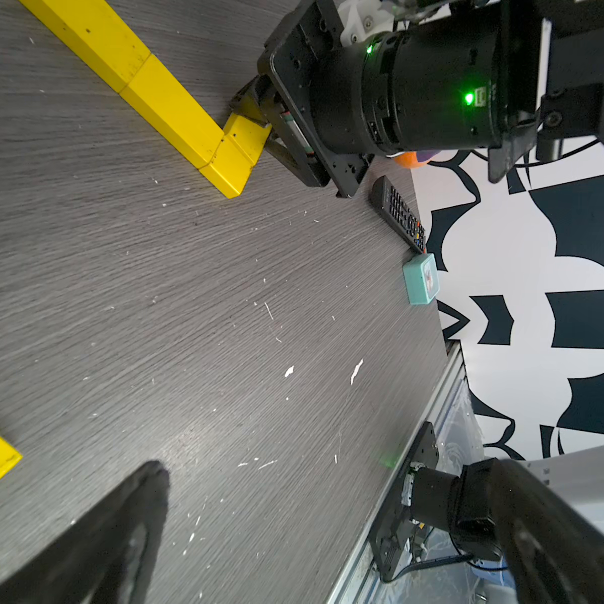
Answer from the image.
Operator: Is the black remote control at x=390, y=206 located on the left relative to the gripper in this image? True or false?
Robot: False
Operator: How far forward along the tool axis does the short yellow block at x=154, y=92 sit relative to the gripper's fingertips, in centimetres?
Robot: 17.7 centimetres forward.
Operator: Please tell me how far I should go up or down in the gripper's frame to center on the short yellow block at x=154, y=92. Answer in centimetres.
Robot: It's 9.6 centimetres up in the gripper's frame.
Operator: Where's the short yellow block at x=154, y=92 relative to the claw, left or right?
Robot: Hmm, left.
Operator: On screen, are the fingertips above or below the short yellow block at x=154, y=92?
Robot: In the frame, the fingertips are below the short yellow block at x=154, y=92.
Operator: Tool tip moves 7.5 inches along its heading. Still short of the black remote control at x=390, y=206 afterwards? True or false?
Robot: True
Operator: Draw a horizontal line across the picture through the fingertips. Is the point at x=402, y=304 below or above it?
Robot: In the picture, the point at x=402, y=304 is above the fingertips.
